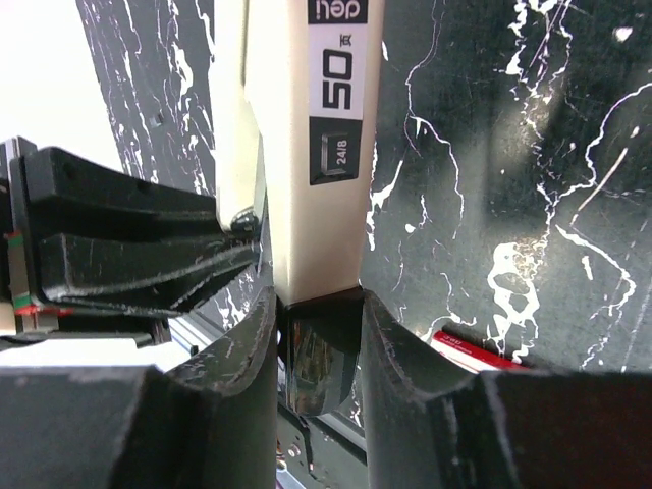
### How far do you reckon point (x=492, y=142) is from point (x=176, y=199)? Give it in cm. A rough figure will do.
15cm

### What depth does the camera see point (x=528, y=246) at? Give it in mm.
185mm

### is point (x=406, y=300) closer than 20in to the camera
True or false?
true

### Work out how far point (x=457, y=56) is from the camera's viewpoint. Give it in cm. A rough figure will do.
18cm

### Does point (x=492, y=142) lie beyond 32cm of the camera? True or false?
false

